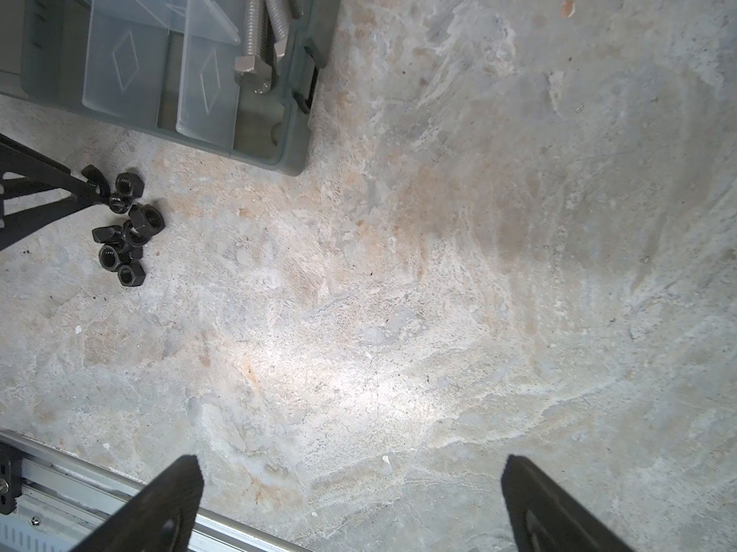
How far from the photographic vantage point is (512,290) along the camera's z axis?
0.707ft

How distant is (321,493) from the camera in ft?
0.818

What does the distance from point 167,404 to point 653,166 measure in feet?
1.308

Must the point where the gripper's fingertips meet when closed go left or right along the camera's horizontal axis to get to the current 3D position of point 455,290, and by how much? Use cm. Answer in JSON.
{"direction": "right", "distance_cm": 6.7}

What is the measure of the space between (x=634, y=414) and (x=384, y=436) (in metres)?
0.169

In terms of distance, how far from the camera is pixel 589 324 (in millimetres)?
210

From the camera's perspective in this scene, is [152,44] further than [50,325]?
No

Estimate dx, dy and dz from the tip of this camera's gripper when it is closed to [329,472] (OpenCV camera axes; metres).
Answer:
(-0.026, 0.097, 0.157)

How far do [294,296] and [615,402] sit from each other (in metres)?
0.233

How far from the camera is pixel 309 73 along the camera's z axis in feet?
0.625

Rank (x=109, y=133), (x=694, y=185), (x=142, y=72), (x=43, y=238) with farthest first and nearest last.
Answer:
(x=43, y=238) → (x=109, y=133) → (x=142, y=72) → (x=694, y=185)

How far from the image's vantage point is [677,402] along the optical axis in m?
0.205

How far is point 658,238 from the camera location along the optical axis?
20.1cm

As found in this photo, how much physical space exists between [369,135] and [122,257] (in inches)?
8.93

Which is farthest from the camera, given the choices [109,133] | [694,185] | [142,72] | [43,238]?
[43,238]

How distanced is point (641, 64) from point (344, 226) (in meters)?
0.194

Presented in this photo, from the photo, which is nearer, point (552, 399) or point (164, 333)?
point (552, 399)

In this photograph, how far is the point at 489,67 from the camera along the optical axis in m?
0.208

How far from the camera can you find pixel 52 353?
0.286m

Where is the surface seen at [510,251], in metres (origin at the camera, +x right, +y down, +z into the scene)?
(0.094, -0.014, 0.214)

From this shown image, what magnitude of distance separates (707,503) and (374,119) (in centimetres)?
32.3

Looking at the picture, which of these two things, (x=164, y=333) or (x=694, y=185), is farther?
(x=164, y=333)

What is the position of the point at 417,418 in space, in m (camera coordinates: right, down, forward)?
(0.036, 0.102, 0.232)

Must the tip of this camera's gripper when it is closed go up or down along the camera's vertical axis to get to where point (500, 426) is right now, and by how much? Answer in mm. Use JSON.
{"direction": "down", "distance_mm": 46}

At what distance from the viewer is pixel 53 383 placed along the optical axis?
0.289m

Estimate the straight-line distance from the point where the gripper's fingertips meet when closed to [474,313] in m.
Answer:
0.156

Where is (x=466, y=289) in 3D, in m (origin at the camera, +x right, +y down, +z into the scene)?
(0.067, 0.010, 0.220)
